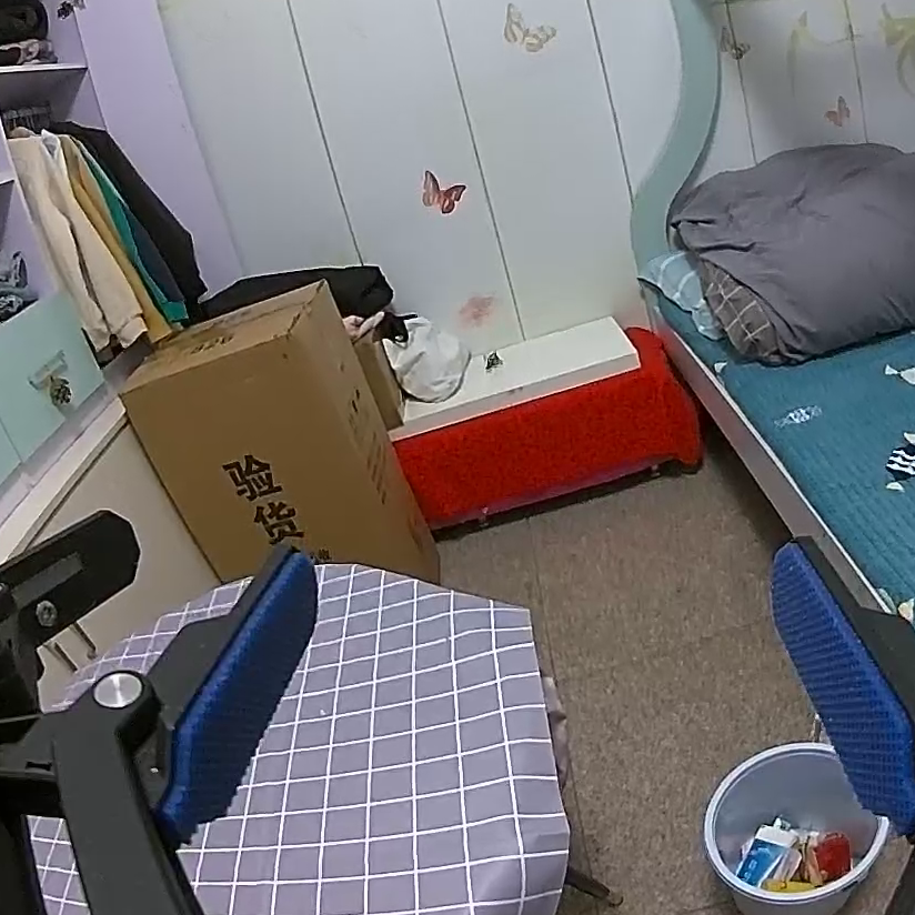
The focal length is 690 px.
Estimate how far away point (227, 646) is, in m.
0.08
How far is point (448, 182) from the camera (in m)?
1.82
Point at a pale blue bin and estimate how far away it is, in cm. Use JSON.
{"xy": [796, 782], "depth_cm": 80.4}
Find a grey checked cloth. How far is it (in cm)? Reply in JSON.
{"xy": [376, 883], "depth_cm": 36.0}
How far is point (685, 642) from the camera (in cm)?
133.7
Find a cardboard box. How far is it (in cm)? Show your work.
Location: (371, 351)
Edges: (365, 339), (398, 425)
Apparent size = √((398 − 365)² + (425 − 339)²) = 92 px
Real size ≈ 23.6 cm
Distance = focal length × real size ÷ apparent size = 690 × 23.6 ÷ 92 = 177.0 cm
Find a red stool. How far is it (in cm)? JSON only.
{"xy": [500, 461], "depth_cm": 174.7}
